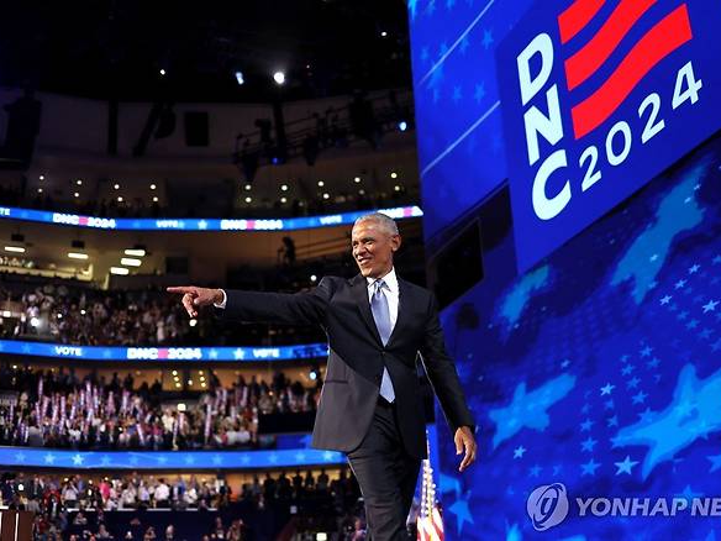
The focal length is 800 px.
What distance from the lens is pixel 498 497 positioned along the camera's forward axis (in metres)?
5.24

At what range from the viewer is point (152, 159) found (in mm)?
31940

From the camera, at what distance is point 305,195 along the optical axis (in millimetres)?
33519

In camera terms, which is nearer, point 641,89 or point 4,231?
point 641,89

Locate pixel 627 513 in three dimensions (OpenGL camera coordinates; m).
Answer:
(1.39, -1.27, -4.15)

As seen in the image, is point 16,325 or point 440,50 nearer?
point 440,50

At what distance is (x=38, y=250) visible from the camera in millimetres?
32947

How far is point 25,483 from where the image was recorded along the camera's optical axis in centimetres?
2044

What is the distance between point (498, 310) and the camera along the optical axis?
5.57 meters

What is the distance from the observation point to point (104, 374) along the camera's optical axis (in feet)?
102

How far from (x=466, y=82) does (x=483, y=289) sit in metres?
1.64

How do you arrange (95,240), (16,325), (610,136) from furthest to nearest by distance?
(95,240)
(16,325)
(610,136)

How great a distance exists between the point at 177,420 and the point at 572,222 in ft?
73.2

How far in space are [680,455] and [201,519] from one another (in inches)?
696

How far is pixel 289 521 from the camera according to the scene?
65.9 ft

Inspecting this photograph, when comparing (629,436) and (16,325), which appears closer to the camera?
(629,436)

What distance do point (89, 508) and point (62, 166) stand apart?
15848 mm

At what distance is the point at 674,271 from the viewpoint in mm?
4042

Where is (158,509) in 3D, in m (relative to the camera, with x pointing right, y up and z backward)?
(-5.02, -5.94, -19.88)

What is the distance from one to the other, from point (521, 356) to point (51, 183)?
30113 mm

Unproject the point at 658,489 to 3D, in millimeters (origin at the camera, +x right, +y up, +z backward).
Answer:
(1492, -1096, -3979)

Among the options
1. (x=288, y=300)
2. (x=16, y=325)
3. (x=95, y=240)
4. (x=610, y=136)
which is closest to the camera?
(x=288, y=300)

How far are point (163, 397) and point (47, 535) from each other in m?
11.9
